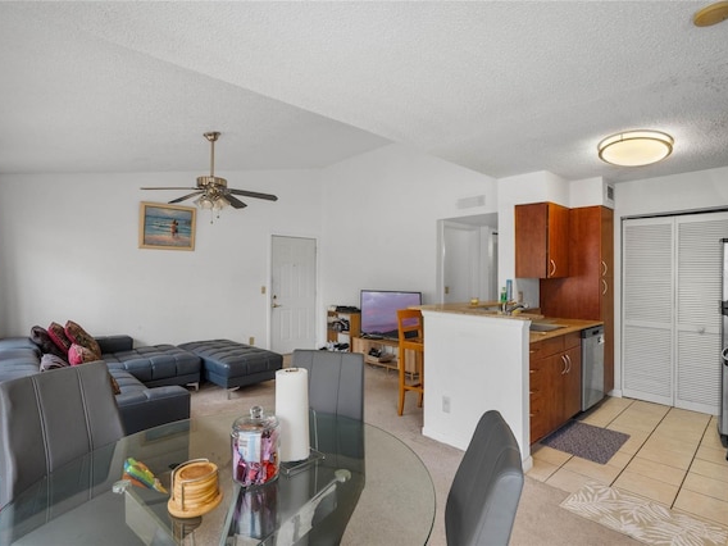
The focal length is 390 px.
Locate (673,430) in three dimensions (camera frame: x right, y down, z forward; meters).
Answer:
(2.58, 1.31, 3.30)

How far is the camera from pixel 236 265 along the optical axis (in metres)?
5.73

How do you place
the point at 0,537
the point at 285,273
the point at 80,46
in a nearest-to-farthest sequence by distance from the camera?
the point at 0,537 → the point at 80,46 → the point at 285,273

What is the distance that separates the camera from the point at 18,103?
240cm

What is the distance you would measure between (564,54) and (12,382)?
2.63m

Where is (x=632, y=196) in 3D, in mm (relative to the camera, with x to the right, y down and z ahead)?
(2712, -773, 3993)

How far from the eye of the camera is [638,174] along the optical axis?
3766mm

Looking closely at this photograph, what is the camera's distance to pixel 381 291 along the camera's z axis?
5487 millimetres

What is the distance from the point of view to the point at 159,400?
2.71m

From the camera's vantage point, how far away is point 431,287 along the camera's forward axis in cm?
514

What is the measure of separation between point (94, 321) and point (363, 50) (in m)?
4.61

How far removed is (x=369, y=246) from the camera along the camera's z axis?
235 inches

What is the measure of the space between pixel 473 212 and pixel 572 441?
269 cm

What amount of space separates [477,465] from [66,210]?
5.19m

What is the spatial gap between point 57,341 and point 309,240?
12.4 feet

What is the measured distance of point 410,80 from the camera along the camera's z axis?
1953 millimetres

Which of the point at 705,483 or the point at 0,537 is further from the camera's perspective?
the point at 705,483

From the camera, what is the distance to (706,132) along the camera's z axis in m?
2.65

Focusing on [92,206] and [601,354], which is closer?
[601,354]

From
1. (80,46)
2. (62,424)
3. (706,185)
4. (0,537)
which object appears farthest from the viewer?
(706,185)

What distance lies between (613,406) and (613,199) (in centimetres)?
209

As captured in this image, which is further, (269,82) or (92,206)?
(92,206)

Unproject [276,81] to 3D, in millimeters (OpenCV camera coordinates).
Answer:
(-448, -969, 1934)
